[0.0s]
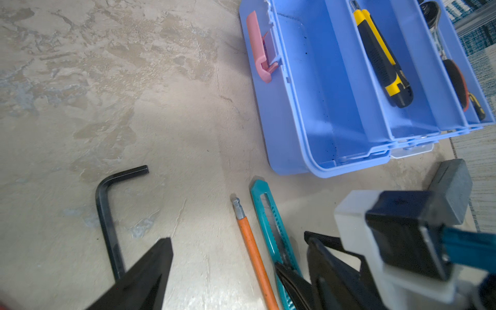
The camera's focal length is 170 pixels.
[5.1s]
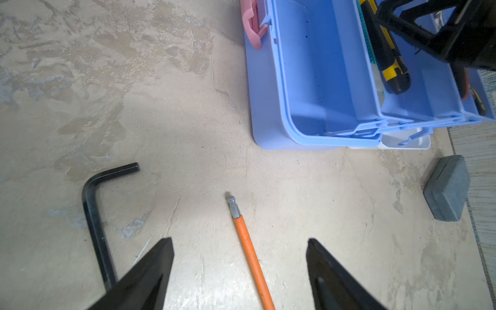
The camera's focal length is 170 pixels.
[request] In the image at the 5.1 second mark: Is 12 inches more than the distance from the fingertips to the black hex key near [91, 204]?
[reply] Yes
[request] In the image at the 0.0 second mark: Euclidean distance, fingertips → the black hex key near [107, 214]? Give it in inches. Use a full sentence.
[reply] The straight-line distance between the gripper tips and the black hex key near [107, 214] is 5.0 inches.
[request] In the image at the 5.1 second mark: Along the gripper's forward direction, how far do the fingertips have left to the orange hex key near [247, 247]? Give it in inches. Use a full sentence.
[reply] For the fingertips to be even with the orange hex key near [247, 247], the arm must advance 2.3 inches.
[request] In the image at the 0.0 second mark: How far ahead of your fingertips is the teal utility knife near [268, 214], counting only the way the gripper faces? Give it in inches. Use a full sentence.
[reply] Ignoring sideways offset, the teal utility knife near [268, 214] is ahead of the fingertips along the gripper's axis by 3.7 inches.
